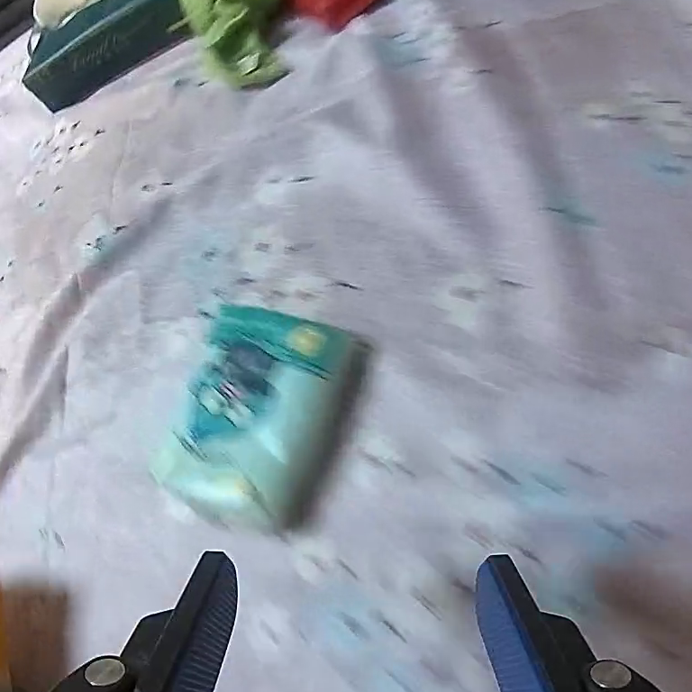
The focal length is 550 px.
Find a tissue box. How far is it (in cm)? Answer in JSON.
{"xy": [131, 24], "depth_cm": 28.7}
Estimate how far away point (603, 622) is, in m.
0.15
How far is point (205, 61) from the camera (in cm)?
26.6
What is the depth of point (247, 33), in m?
0.26
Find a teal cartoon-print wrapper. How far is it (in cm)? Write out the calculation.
Pixel: (251, 439)
Endpoints: (213, 520), (300, 318)
Apparent span = sqrt((300 - 213)^2 + (520 - 318)^2) = 220 px
Physical span ≈ 7.5 cm
Depth = focal length * physical span / apparent span = 550 * 7.5 / 220 = 18.8 cm
